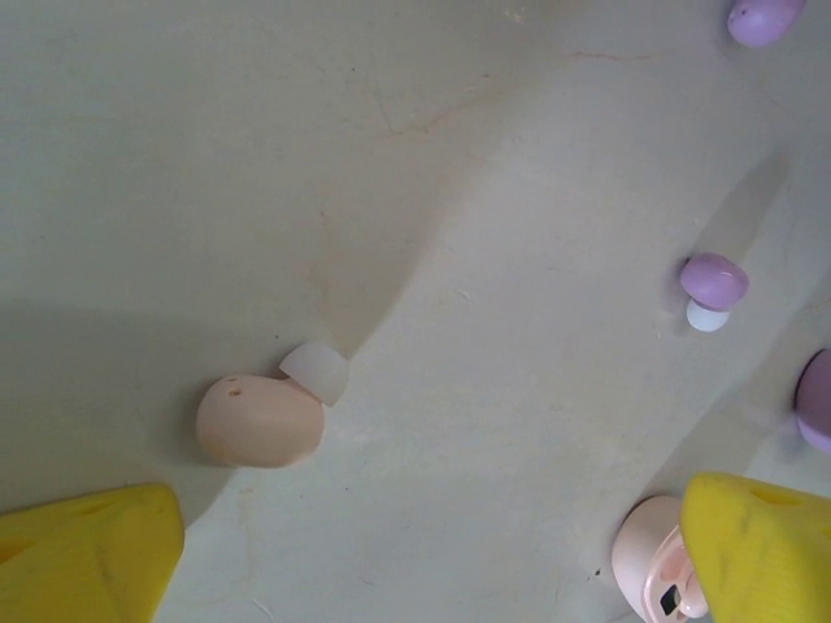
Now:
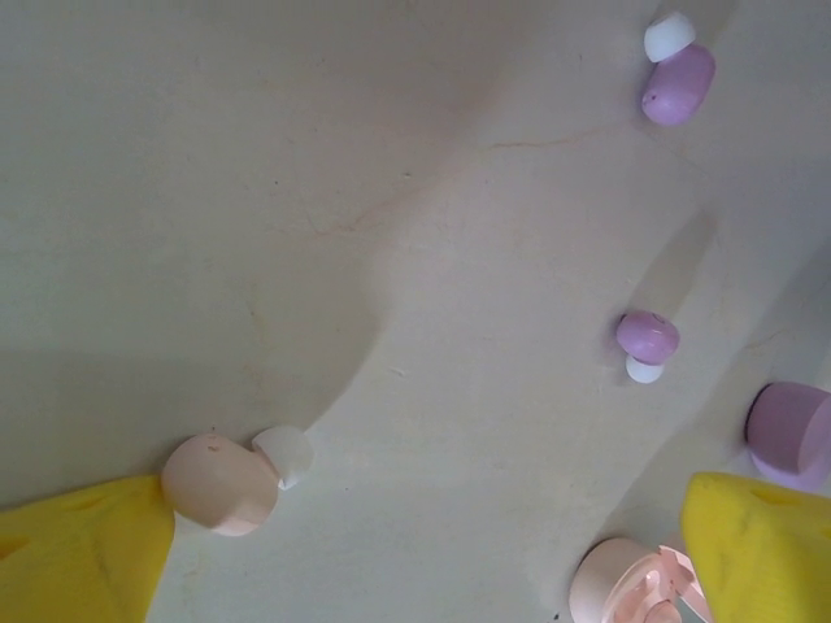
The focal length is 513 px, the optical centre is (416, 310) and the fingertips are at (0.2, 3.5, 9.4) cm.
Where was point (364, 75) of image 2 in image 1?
out of view
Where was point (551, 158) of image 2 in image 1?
[630, 74]
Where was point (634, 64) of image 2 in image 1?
out of view
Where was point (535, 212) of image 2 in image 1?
[610, 133]
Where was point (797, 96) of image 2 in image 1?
out of view
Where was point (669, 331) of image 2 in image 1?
[739, 274]
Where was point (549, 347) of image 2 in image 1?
[612, 284]
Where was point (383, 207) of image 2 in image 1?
[459, 109]
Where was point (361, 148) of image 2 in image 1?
[440, 37]
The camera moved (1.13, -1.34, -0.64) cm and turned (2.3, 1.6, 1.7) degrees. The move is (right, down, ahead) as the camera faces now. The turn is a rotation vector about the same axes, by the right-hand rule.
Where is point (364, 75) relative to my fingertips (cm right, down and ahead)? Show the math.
In image 1: out of view, so can't triangulate
Depth by eye ≈ 9.7 cm
Right of the camera = (x - centre x) · depth / focal length = (364 - 416) · 9.7 / 513 = -1.0 cm
Down from the camera = (y - centre y) · depth / focal length = (75 - 310) · 9.7 / 513 = -4.4 cm
From the fingertips = (right, down, depth) - fingertips = (-1.0, -4.4, 9.7) - (0.2, 3.5, 9.4) = (-1.2, -7.9, 0.3) cm
Between the fingers? no
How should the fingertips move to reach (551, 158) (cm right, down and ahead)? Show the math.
In image 1: (630, 74)
Lens distortion: small
Corrected for the turn = (630, 74) rotated by (-2.3, -1.6, -1.7) degrees = (603, 95)
Disparity in y = 95 - 158 = -63 px
Pixels from centre = 95 - 310 = -215 px
Depth = (focal length · move down - pixels from centre · move ahead) / disparity = (513 · (-1.34) - (-215) · (-0.64)) / (-63) = (-687.42 - 137.6) / (-63) = -825.02 / (-63) = 13.1 cm
Right of the camera = (x - centre x) · depth / focal length = (551 - 416) · 13.1 / 513 = 3.4 cm
Down from the camera = (y - centre y) · depth / focal length = (158 - 310) · 13.1 / 513 = -3.9 cm
From the fingertips = (right, down, depth) - fingertips = (3.4, -3.9, 13.1) - (0.2, 3.5, 9.4) = (3.2, -7.4, 3.7) cm
Between the fingers? no
